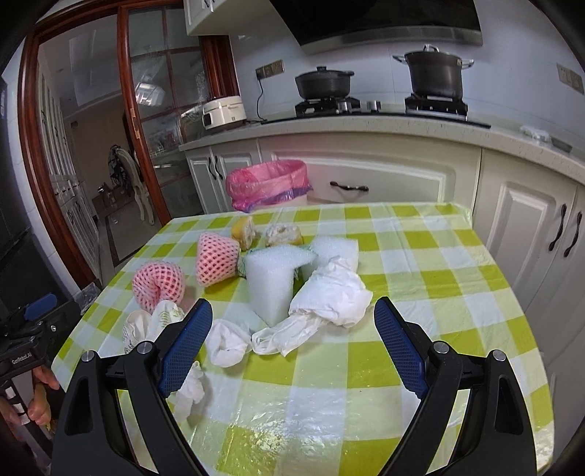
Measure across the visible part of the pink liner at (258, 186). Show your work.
Actual span ≈ 23.3 cm
Endpoints: (227, 194), (307, 174)
Span in the image = √((307 − 227)² + (194 − 174)²) = 82 px
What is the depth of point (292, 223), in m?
0.489
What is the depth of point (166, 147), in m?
1.308
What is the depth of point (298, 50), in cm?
97.6
